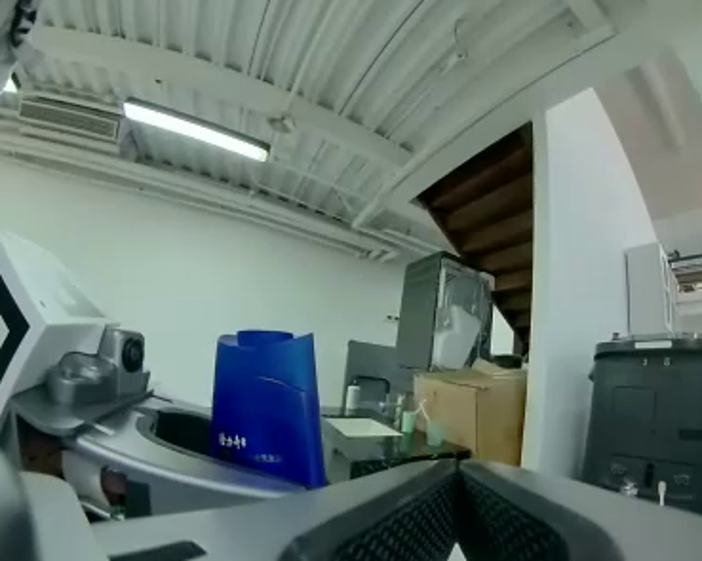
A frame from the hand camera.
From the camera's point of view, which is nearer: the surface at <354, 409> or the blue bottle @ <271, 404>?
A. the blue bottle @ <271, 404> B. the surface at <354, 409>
A

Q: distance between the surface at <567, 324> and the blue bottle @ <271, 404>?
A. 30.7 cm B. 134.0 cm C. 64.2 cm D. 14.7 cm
B

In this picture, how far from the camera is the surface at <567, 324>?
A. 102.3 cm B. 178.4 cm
A

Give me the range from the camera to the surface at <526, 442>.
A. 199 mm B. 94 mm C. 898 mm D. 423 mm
C

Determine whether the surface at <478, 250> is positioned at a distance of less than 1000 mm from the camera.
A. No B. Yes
A

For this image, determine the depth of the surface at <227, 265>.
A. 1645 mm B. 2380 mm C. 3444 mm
C

